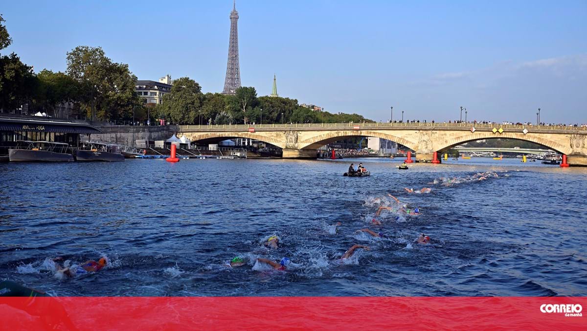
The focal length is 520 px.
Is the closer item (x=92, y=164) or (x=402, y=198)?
(x=402, y=198)

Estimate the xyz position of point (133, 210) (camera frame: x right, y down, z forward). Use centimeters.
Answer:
(-894, 253, 2923)

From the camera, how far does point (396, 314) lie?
12.3 metres

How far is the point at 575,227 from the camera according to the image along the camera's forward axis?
27781 millimetres

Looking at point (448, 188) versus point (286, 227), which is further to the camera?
point (448, 188)

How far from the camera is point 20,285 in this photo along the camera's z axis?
10.6m

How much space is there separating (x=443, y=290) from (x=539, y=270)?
5071mm

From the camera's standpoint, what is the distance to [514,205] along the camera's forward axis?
3741cm

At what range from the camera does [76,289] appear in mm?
13539

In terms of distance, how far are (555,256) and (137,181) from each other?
38831 mm

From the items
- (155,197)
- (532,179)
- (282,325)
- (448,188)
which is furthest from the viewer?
(532,179)

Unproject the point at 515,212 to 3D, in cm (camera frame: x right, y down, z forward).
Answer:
(1423, 300, 3350)

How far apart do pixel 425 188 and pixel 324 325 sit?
37898 mm

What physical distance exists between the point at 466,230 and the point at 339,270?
11121 millimetres

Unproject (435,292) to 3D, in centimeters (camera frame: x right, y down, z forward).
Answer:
(388, 345, 1425)

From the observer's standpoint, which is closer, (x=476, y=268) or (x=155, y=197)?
(x=476, y=268)

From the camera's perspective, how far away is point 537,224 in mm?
28359

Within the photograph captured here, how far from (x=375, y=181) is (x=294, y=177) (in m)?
10.2

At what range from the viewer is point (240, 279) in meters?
14.9

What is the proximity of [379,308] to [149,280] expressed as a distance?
20.8 ft

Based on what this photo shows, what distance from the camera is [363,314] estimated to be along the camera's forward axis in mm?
12273

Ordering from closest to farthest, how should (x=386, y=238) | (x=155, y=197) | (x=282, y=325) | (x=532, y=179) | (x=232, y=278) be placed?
(x=282, y=325) < (x=232, y=278) < (x=386, y=238) < (x=155, y=197) < (x=532, y=179)

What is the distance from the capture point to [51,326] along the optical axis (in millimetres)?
10492
